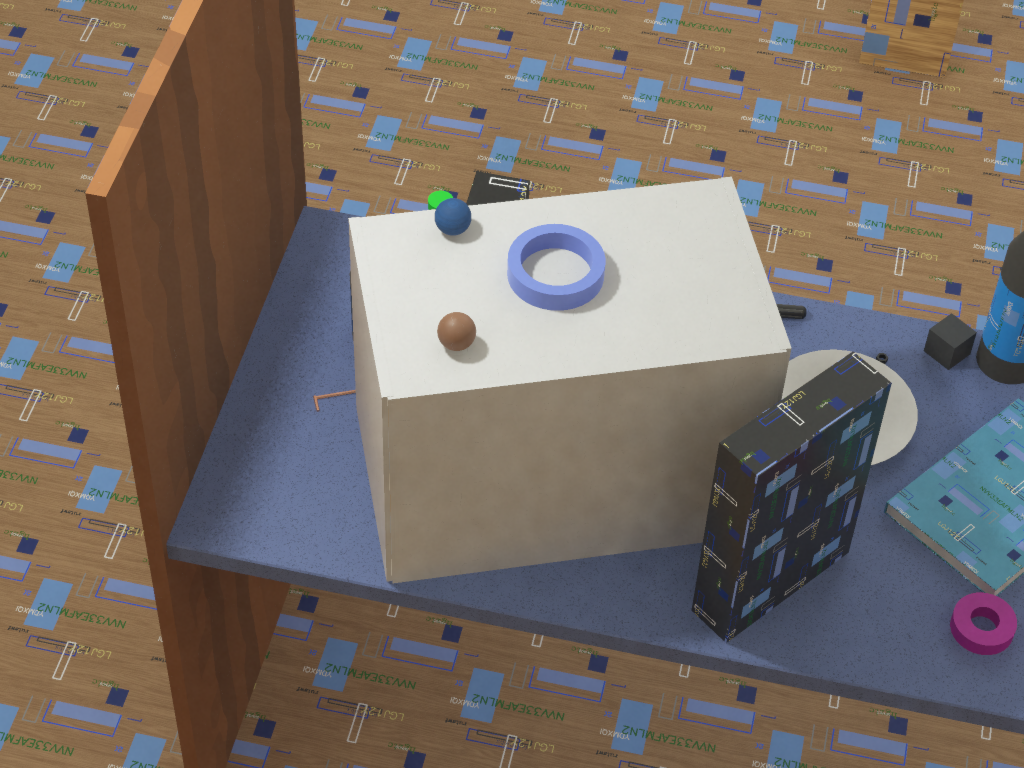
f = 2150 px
depth reading for the book at (973, 504) (meters): 2.5
distance from camera to pixel (43, 736) (meters): 3.0
sensor-to-ball at (456, 331) distance (meters): 2.2
d(the ball at (456, 331), the book at (973, 504)) (meters): 0.7
